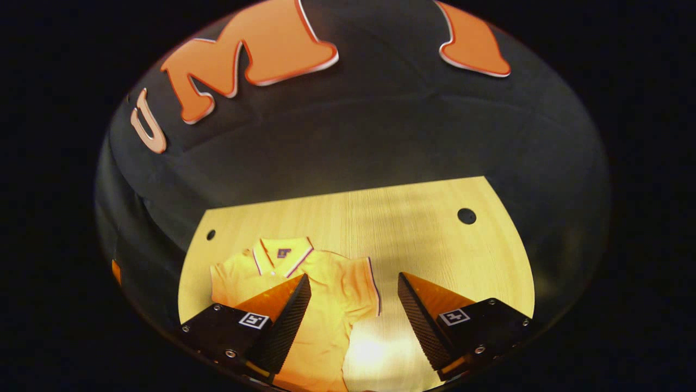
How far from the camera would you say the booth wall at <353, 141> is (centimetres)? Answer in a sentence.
The booth wall at <353, 141> sits 32.4 centimetres from the camera.
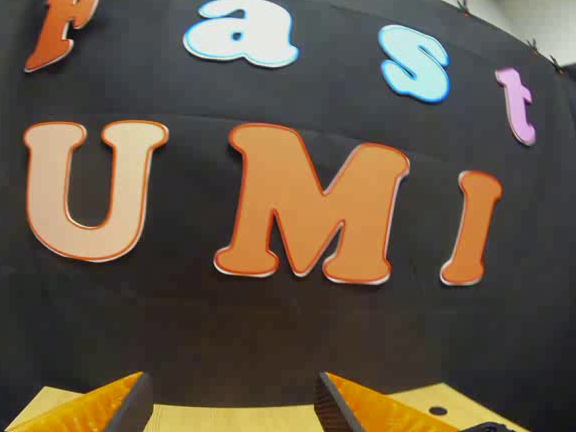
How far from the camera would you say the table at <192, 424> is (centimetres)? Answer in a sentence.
The table at <192, 424> sits 53.9 centimetres from the camera.
